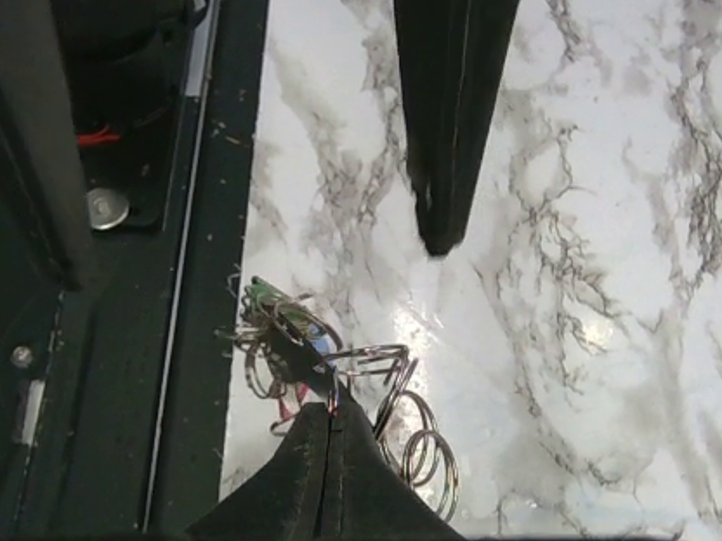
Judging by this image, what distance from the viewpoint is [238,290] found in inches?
15.92

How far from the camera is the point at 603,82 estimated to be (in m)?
0.51

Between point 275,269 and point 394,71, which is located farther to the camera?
point 394,71

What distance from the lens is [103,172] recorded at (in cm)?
43.2

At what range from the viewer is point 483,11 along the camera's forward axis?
8.6 cm

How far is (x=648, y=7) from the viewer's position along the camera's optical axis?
551 millimetres

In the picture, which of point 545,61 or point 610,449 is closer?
point 610,449

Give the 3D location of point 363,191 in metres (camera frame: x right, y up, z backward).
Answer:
(0.002, 0.050, -0.446)

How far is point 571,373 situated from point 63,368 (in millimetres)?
287

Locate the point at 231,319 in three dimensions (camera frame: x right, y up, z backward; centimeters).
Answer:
(-7.5, -2.9, -39.6)

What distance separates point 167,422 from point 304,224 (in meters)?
0.15

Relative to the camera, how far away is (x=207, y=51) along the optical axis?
1.640 ft

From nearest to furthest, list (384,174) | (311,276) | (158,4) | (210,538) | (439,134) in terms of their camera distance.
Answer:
1. (210,538)
2. (439,134)
3. (158,4)
4. (311,276)
5. (384,174)

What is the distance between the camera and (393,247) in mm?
426

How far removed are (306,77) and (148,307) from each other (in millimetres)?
202

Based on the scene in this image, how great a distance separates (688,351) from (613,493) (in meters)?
0.10

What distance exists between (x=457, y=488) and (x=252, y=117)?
278mm

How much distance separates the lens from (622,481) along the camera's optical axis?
0.36 m

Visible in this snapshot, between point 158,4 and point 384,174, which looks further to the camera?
point 384,174

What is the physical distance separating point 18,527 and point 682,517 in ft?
1.14

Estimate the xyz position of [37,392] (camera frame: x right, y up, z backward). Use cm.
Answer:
(-17.4, -6.6, -36.1)

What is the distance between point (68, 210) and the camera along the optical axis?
0.301 feet

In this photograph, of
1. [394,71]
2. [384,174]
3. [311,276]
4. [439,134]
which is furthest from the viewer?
[394,71]
